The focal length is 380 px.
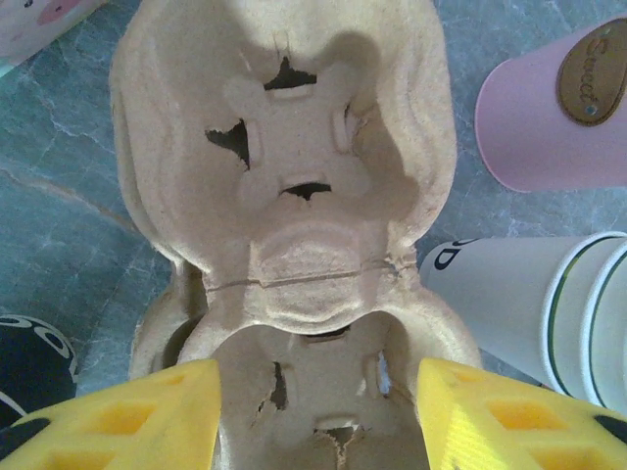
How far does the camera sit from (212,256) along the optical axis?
0.127m

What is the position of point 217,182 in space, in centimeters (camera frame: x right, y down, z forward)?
(-3.8, -1.9, 14.5)

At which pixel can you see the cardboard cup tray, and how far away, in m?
(285,196), 0.160 m

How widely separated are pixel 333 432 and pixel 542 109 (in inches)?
8.68

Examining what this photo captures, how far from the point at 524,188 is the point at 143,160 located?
0.272 meters

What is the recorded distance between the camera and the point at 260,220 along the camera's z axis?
14.6 cm

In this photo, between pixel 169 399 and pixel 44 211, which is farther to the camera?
pixel 44 211

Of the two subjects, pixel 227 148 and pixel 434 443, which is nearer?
pixel 434 443

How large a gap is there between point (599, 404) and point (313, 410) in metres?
0.118

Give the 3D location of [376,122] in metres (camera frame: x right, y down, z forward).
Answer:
(0.022, -0.040, 0.140)

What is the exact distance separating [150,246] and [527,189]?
269 millimetres

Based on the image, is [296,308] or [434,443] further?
[296,308]

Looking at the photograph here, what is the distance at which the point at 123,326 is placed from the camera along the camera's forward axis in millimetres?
203

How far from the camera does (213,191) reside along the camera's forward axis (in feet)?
0.464

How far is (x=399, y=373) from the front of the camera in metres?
0.155

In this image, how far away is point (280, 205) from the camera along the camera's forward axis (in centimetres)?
15.3

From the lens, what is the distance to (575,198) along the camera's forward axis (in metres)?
0.335

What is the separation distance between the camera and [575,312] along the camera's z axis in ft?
0.516
